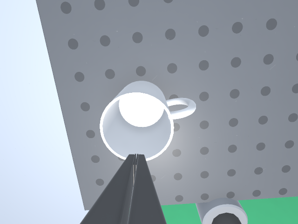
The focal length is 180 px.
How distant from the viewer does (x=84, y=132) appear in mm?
329

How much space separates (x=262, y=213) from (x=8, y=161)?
1394 mm

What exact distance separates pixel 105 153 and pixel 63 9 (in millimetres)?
247

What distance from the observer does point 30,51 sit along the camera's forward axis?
960 millimetres

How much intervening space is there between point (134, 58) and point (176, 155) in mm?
189

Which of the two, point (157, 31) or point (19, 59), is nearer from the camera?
point (157, 31)

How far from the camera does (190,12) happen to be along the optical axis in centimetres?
27.3

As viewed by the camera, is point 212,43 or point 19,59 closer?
point 212,43

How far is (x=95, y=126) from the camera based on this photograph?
0.326 metres

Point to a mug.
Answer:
[141, 121]

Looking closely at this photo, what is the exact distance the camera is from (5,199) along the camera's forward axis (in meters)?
1.228

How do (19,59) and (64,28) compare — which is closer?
(64,28)

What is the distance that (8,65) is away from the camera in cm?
98.1

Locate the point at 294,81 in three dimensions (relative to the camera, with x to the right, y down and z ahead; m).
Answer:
(0.241, -0.051, 0.300)

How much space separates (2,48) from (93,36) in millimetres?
985

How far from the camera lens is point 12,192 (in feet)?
3.971

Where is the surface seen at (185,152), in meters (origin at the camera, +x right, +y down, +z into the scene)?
(0.067, 0.074, 0.338)

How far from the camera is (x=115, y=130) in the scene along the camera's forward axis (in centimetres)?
25.4
